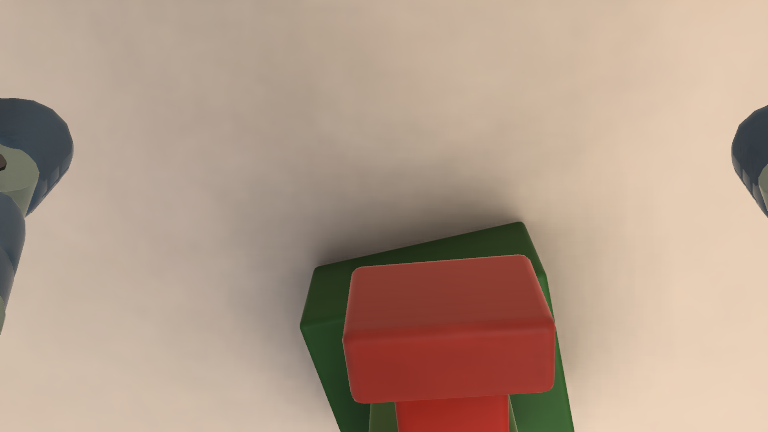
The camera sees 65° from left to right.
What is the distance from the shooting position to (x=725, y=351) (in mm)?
210

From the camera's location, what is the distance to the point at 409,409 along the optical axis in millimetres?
105

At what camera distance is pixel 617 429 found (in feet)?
0.742

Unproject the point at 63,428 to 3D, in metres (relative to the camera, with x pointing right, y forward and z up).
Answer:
(-0.124, 0.233, -0.082)

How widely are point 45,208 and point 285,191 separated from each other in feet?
0.256

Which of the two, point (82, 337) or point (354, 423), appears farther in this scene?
point (82, 337)

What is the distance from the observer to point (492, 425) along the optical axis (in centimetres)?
10.6

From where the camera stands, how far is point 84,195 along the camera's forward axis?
0.190 m

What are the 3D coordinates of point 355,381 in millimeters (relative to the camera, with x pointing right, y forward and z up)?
(-4, 93, -25)

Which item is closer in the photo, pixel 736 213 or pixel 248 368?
pixel 736 213

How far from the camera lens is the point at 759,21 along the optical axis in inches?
6.43

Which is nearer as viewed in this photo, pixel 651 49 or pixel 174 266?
pixel 651 49

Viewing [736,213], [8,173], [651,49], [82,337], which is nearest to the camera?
[8,173]

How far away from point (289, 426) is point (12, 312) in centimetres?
10.6

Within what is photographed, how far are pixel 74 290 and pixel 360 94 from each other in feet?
0.394

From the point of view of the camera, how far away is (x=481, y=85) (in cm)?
17.3

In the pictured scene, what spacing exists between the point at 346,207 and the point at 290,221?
0.062ft

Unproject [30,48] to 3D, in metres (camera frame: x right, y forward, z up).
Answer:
(-0.101, 0.171, 0.048)

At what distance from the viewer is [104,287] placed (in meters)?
0.205

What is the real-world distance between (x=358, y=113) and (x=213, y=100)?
0.140ft

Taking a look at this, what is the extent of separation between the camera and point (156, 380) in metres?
0.221

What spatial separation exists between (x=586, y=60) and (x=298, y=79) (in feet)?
0.268

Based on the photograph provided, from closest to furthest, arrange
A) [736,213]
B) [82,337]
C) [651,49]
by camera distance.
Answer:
[651,49] < [736,213] < [82,337]
